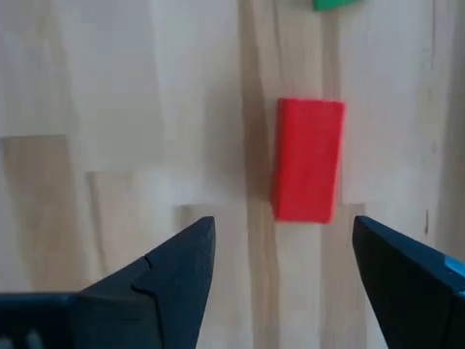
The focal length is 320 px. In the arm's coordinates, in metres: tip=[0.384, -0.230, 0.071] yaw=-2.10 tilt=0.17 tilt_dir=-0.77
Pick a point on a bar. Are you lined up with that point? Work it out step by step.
Bar: at (308, 159)
Spot straight below the gripper: (275, 193)
Gap right in the picture: about 0.015 m
Gap up in the picture: about 0.018 m
Picture right, in the arm's axes = (cos(yaw), sin(yaw)) = (cos(-2.10), sin(-2.10)) = (-0.505, -0.863)
Picture up, in the arm's axes = (-sin(yaw), cos(yaw)) = (0.863, -0.505)
Move = gap right * picture right + gap up * picture up = 0.015 * (-0.505, -0.863) + 0.018 * (0.863, -0.505) = (0.008, -0.022) m
Target = tip + move = (0.384, -0.230) + (0.008, -0.022) = (0.392, -0.252) m
Length of the move = sqrt(0.008^2 + (-0.022)^2) = 0.023 m
Lined up (within 0.02 m)? 0.023 >= 0.02, so no
